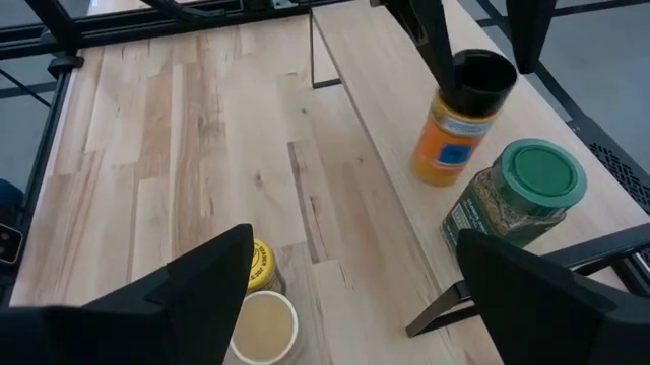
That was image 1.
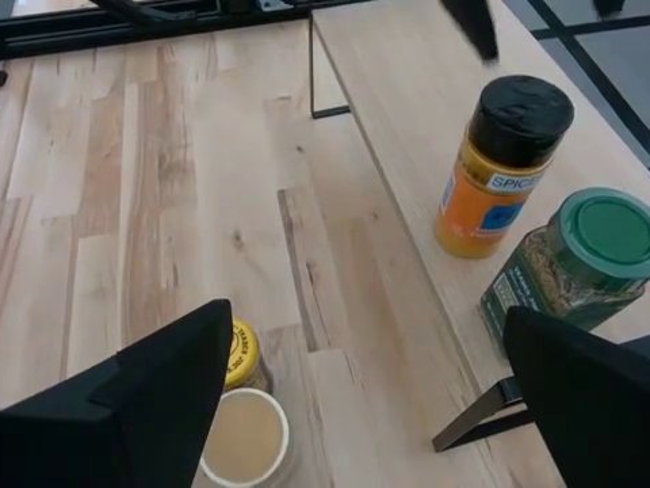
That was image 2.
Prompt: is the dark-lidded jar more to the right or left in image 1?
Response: right

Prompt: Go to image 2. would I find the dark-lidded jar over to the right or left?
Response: right

